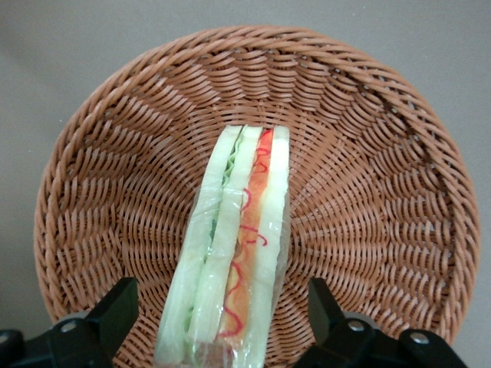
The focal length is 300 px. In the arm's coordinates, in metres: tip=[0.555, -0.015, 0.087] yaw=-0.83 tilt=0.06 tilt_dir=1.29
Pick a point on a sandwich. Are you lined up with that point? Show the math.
Sandwich: at (234, 245)
Where the gripper would land: (225, 283)
Error right in the image ≈ 0.006 m
Error up in the image ≈ 0.026 m
Image right, in the arm's axes = (cos(yaw), sin(yaw)) = (cos(-0.83), sin(-0.83)) = (0.675, -0.738)
Image up, in the arm's axes = (-sin(yaw), cos(yaw)) = (0.738, 0.675)
Move = error right × image right + error up × image up = 0.006 × (0.675, -0.738) + 0.026 × (0.738, 0.675) = (0.023, 0.013) m
Goal = tip + move = (0.555, -0.015) + (0.023, 0.013) = (0.578, -0.002) m
Distance to move = √(0.023² + 0.013²) = 0.026 m
Lined up (within 0.02 m)? 0.026 ≥ 0.02, so no
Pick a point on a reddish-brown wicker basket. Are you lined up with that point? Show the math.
Reddish-brown wicker basket: at (368, 153)
Where the gripper would land: (225, 283)
Error right in the image ≈ 0.101 m
Error up in the image ≈ 0.070 m
Image right, in the arm's axes = (cos(yaw), sin(yaw)) = (cos(-0.83), sin(-0.83)) = (0.675, -0.738)
Image up, in the arm's axes = (-sin(yaw), cos(yaw)) = (0.738, 0.675)
Move = error right × image right + error up × image up = 0.101 × (0.675, -0.738) + 0.070 × (0.738, 0.675) = (0.120, -0.027) m
Goal = tip + move = (0.555, -0.015) + (0.120, -0.027) = (0.675, -0.042) m
Distance to move = √(0.120² + (-0.027)²) = 0.123 m
Lined up (within 0.02 m)? 0.123 ≥ 0.02, so no
